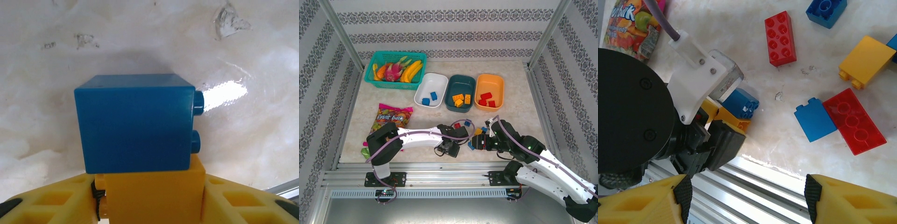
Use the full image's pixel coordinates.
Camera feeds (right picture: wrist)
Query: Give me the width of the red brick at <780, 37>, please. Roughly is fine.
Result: 34 millimeters
